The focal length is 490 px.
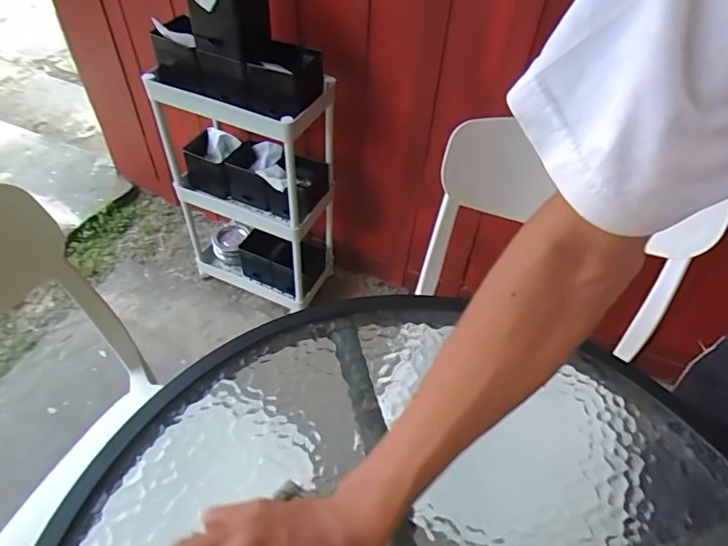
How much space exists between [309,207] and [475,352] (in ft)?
3.09

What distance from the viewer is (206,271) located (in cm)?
143.2

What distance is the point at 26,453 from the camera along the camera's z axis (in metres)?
1.10

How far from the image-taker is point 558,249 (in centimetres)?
26.4

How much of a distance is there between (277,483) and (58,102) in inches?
105.38

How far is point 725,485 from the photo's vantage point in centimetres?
43.1

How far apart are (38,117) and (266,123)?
1.99m

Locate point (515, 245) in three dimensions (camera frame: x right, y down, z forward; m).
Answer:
(0.089, -0.016, 0.288)

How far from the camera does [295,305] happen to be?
1340 mm

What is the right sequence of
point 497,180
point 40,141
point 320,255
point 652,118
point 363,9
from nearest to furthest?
point 652,118, point 497,180, point 363,9, point 320,255, point 40,141

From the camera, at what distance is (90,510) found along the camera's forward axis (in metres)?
0.38

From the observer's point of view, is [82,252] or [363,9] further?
[82,252]

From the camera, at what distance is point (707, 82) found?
189mm

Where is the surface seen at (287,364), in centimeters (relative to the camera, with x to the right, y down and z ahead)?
(-7.5, 9.0, 47.9)

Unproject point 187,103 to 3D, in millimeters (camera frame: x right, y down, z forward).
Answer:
(-356, -343, 990)

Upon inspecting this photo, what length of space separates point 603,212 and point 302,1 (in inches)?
32.75

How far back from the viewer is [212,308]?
1.38 meters

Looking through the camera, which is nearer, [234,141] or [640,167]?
[640,167]

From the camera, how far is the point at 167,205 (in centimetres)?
166.7

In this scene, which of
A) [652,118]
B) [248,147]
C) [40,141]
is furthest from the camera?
[40,141]

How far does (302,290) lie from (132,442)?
909mm

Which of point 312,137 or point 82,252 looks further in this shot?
point 82,252

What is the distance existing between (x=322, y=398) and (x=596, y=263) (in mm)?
276
